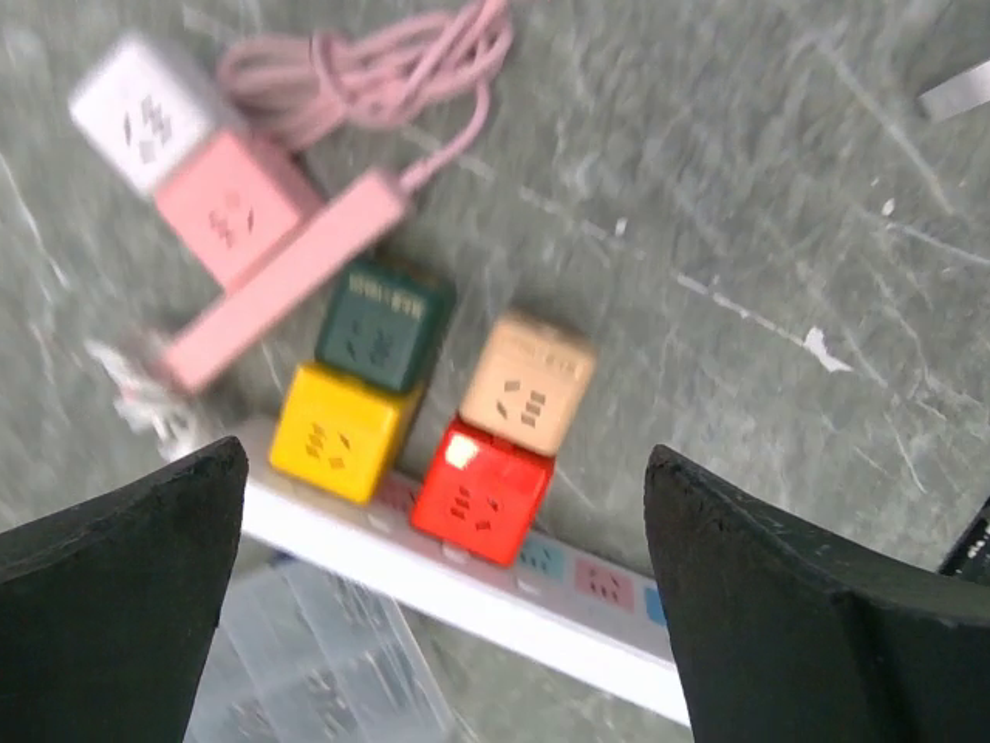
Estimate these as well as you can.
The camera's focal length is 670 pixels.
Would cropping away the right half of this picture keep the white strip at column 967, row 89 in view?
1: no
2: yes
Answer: 1
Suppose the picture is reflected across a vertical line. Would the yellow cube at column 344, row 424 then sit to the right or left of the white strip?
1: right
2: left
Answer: 1
